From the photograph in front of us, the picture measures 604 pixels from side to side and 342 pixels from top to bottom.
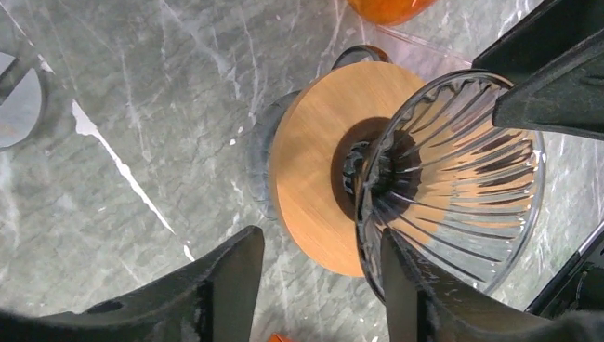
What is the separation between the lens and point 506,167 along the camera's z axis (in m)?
0.193

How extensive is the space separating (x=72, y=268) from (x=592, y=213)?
0.595m

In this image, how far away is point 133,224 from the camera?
27.3 centimetres

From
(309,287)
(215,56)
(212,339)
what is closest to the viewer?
(212,339)

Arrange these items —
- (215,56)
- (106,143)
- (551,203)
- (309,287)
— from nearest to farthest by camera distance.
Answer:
(106,143) → (215,56) → (309,287) → (551,203)

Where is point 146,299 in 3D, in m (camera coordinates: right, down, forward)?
(-0.031, 0.026, 0.082)

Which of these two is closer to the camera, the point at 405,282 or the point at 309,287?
the point at 405,282

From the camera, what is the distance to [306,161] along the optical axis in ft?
0.666

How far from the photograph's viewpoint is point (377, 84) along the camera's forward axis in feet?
0.710

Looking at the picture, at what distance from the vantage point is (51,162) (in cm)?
25.2

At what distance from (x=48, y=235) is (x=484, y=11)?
0.412 m

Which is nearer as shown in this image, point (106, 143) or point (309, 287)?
point (106, 143)

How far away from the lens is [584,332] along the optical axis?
3.2cm

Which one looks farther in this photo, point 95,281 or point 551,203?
point 551,203

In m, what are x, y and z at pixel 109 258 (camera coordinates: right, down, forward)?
(-0.124, 0.057, 0.269)

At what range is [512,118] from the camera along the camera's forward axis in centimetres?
16.5

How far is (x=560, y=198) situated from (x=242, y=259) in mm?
493

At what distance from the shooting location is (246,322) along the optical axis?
0.126 metres

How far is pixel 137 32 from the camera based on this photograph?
0.870 feet

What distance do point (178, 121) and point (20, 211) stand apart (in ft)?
0.344

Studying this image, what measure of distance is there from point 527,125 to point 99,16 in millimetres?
247

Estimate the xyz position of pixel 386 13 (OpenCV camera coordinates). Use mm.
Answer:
(67, -124, 315)

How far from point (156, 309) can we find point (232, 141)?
0.743 feet
